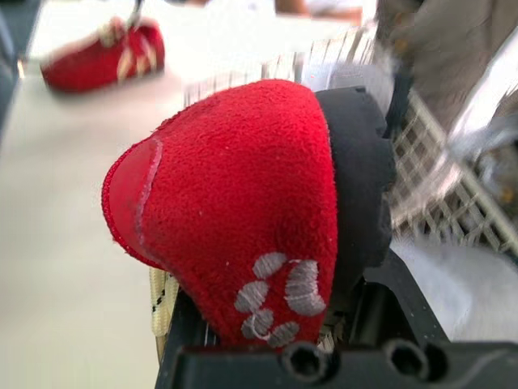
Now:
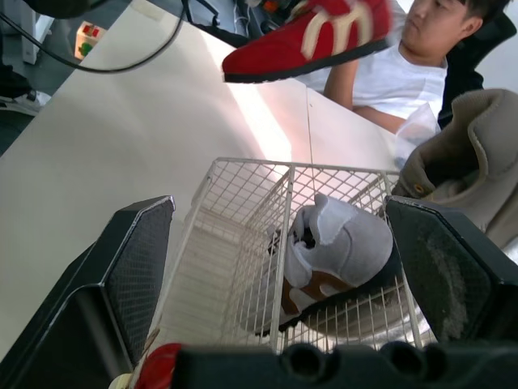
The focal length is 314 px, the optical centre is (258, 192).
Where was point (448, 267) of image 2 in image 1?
on the gripper
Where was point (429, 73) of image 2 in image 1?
out of view
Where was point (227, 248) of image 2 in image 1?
hidden
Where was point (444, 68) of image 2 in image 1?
out of view
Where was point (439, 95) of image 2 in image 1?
out of view
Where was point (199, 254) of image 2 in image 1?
hidden
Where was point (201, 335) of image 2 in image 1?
hidden
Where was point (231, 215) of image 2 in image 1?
hidden
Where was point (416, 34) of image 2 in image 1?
out of view
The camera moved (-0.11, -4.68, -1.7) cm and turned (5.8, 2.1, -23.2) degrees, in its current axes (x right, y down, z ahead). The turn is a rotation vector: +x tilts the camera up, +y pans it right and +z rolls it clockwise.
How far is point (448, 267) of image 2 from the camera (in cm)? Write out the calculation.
Same point in image 1: it moves with the camera, so can't triangulate
Depth ~ 6.9 cm
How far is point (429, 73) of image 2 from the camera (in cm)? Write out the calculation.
Same point in image 1: out of view, so can't triangulate
Depth ~ 89.0 cm
